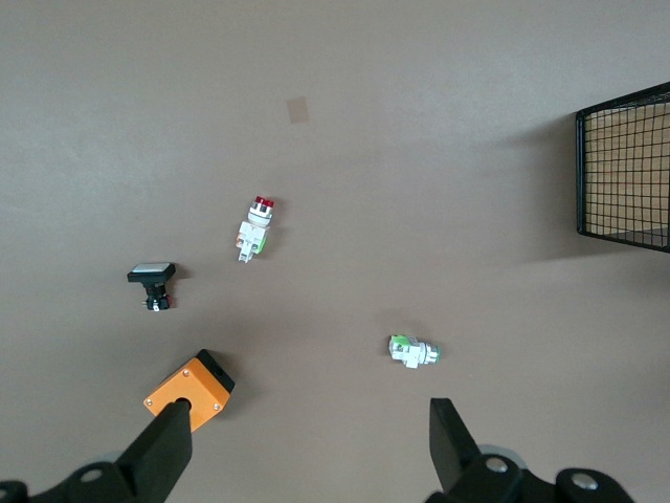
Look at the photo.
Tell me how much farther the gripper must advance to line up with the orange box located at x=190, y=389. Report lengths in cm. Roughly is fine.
About 33 cm.

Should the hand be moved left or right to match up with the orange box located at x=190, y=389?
Should be left.

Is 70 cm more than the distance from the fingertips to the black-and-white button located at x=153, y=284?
yes

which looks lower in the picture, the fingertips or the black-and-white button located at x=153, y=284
In the picture, the fingertips appear lower than the black-and-white button located at x=153, y=284.

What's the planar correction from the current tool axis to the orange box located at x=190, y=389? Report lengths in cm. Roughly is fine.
Aligning the claw with the orange box located at x=190, y=389 in the end effector's frame takes 18 cm to the left and 13 cm down.

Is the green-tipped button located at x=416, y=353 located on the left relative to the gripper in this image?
no

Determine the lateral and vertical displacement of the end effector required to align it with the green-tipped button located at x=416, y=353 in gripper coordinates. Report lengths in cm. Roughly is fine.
The gripper should go 11 cm to the right and 10 cm down.

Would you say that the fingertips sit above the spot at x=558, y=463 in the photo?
Yes.

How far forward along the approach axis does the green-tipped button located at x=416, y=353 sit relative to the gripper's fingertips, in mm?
Estimated 359 mm.

